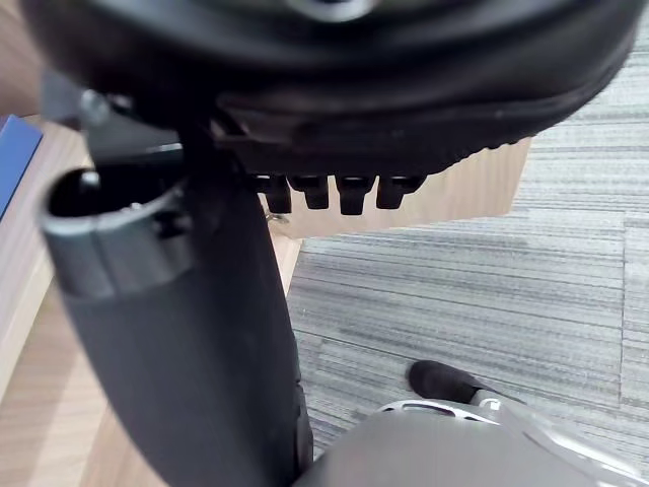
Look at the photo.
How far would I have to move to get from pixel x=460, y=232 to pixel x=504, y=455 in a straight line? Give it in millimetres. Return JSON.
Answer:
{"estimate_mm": 538}
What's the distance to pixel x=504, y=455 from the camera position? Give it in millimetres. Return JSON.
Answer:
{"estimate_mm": 124}
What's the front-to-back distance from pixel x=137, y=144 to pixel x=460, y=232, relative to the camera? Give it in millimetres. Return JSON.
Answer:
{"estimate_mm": 567}
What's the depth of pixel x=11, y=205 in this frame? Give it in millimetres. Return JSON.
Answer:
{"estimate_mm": 359}
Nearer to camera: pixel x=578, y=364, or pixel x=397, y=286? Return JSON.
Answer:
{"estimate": "pixel x=578, y=364"}
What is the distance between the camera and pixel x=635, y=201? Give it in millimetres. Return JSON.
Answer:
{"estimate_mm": 523}
